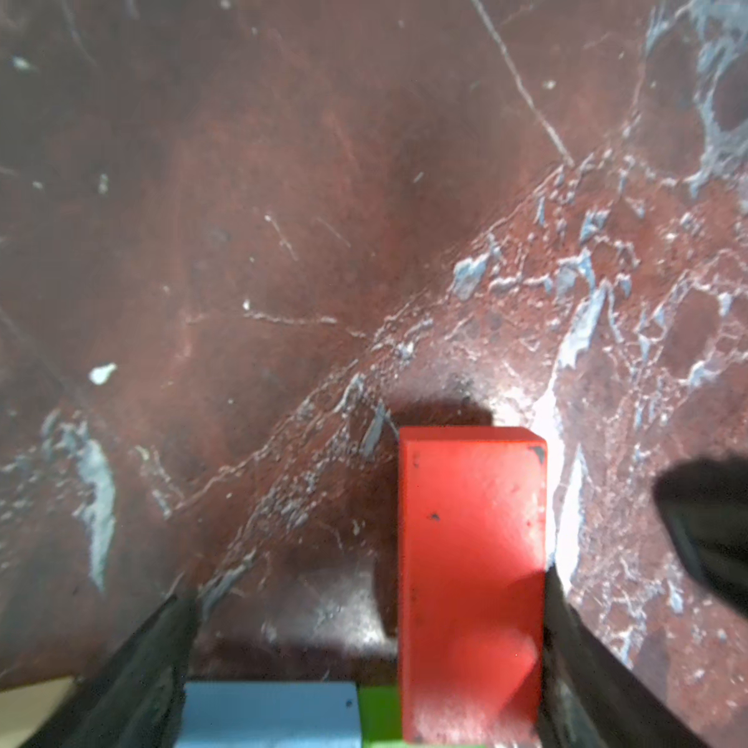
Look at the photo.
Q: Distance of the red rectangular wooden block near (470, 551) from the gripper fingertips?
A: 3.0cm
